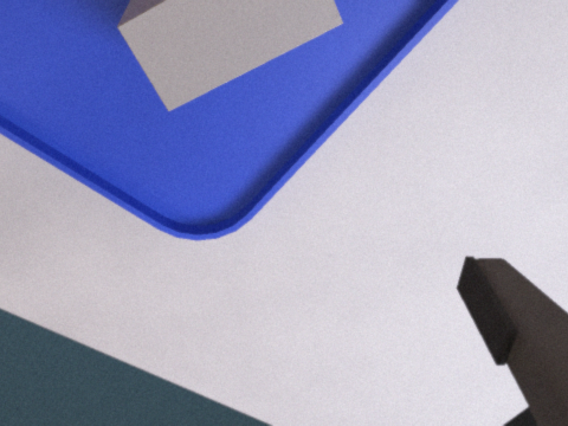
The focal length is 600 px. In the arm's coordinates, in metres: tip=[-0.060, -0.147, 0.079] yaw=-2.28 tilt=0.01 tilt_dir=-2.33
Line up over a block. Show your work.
Block: at (217, 39)
Going straight down, the gripper lands at: (188, 22)
Error right in the picture: about 0.012 m
Error up in the picture: about -0.007 m
Picture right, in the arm's axes = (cos(yaw), sin(yaw)) = (cos(-2.28), sin(-2.28)) = (-0.651, -0.759)
Picture up, in the arm's axes = (-sin(yaw), cos(yaw)) = (0.759, -0.651)
Move = error right * picture right + error up * picture up = 0.012 * (-0.651, -0.759) + (-0.007) * (0.759, -0.651) = (-0.013, -0.005) m
Target = tip + move = (-0.060, -0.147) + (-0.013, -0.005) = (-0.073, -0.152) m
Distance to move = sqrt((-0.013)^2 + (-0.005)^2) = 0.014 m
Already lined up (within 0.02 m)? 0.014 < 0.02, so yes
